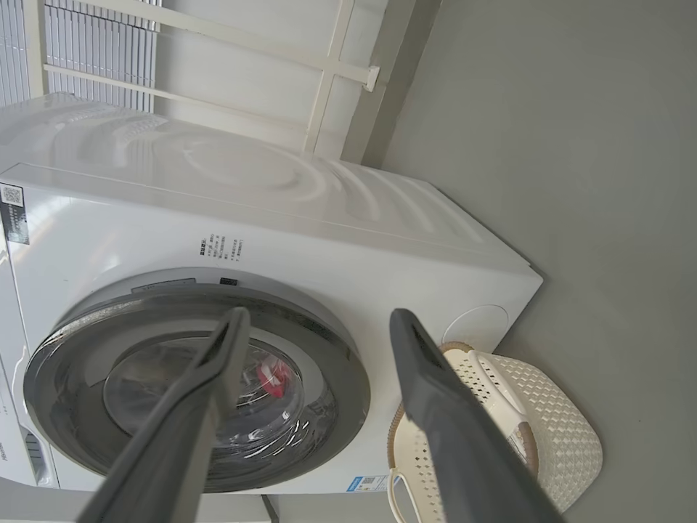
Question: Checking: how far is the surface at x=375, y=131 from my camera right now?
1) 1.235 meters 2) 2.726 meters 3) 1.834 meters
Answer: 1

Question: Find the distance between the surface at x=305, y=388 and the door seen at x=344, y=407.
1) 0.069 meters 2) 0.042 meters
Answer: 1

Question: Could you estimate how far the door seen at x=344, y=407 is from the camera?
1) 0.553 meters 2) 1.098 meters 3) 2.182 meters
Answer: 1

